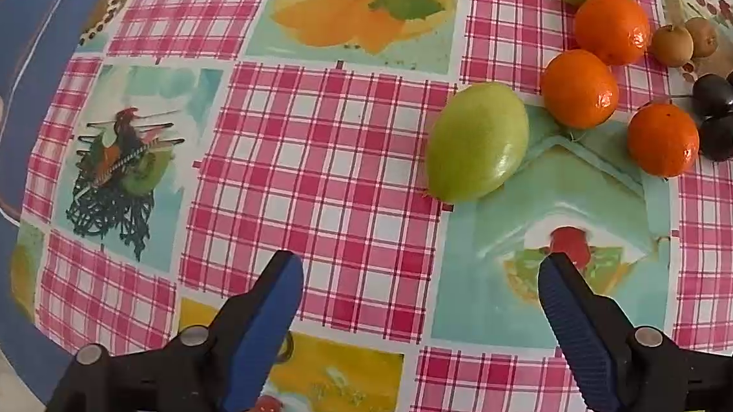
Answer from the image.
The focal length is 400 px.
### the green fruit at x=476, y=142 broader than 0.097m
Reply YES or NO.
NO

### Give me the range from the camera to the counter at x=346, y=134. [meters] Leave out the unit.
0.189

